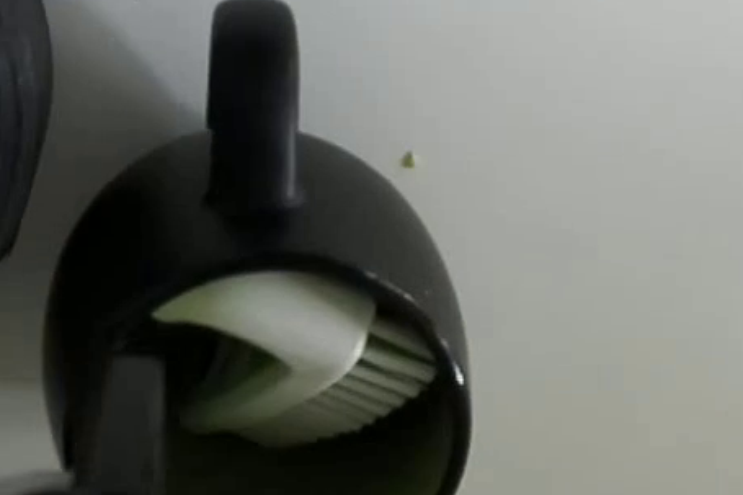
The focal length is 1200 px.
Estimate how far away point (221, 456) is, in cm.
31.0
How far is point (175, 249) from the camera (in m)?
0.254
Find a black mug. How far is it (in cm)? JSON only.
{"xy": [250, 196], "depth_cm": 25.8}
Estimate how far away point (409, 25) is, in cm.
33.5
